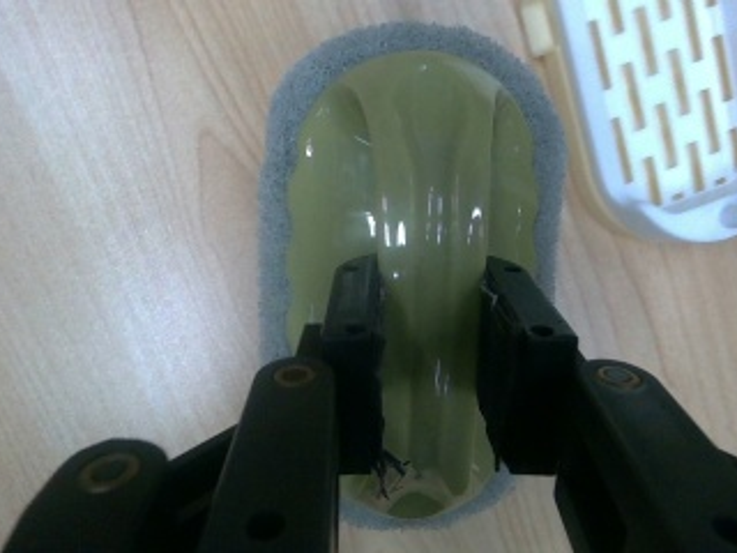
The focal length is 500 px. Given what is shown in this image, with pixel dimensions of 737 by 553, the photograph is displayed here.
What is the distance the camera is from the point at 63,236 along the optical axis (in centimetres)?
15.4

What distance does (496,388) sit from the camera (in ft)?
0.281

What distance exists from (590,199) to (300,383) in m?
0.141

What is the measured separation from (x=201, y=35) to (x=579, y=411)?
0.148 m

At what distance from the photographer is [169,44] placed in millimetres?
152

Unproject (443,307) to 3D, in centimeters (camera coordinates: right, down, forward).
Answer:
(1.4, 0.6, 9.6)

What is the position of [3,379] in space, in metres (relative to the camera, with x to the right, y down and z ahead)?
(-0.114, 0.032, 0.156)

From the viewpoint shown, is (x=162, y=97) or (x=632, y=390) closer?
(x=632, y=390)

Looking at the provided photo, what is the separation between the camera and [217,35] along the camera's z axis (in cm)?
15.4

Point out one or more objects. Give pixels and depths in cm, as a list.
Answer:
- scrubber [413,231]: 9.5 cm
- white slotted holder [682,109]: 16.8 cm

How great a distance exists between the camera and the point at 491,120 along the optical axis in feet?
0.331

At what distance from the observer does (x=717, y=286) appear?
19.2 centimetres

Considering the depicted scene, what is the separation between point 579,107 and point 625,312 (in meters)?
0.079

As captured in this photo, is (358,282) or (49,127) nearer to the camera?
(358,282)

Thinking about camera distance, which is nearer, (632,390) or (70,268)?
(632,390)

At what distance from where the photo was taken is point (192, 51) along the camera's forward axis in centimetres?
15.3

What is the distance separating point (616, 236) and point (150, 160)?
0.162 metres

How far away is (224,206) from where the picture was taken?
0.160 meters
